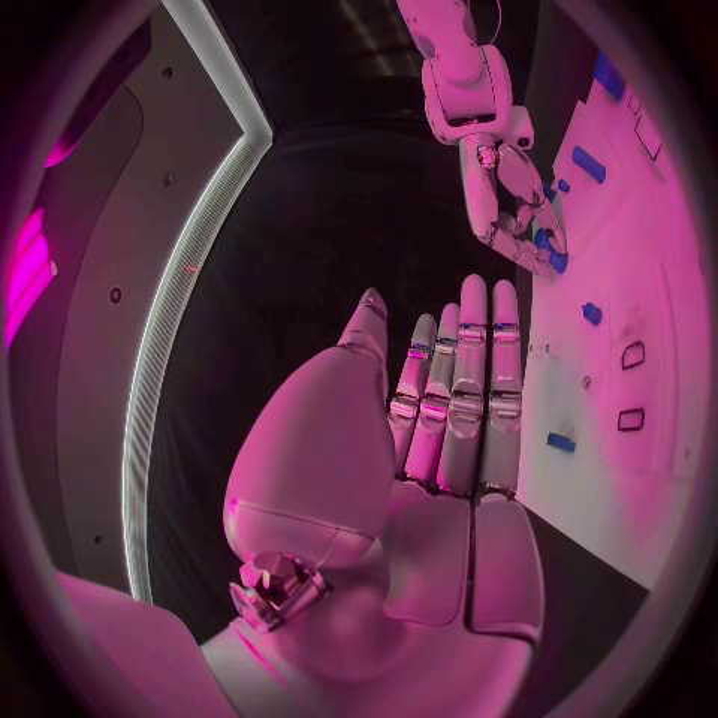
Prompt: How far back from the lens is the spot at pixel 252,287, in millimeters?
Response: 798 mm from the camera.

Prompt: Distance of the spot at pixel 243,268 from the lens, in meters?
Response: 0.84 m from the camera.

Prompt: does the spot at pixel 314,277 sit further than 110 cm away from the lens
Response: No

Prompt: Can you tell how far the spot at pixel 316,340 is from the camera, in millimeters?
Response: Roughly 684 mm from the viewpoint.

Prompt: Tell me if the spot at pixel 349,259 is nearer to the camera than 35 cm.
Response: No

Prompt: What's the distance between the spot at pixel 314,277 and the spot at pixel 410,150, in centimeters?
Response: Around 69 cm.

